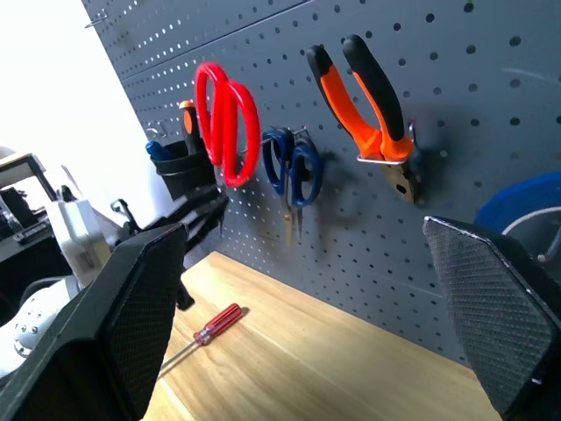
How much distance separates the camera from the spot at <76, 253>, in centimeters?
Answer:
23.6 cm
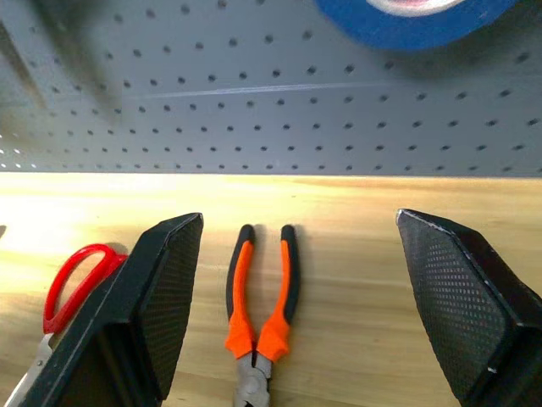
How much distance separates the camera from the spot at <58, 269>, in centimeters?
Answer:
32.8 cm
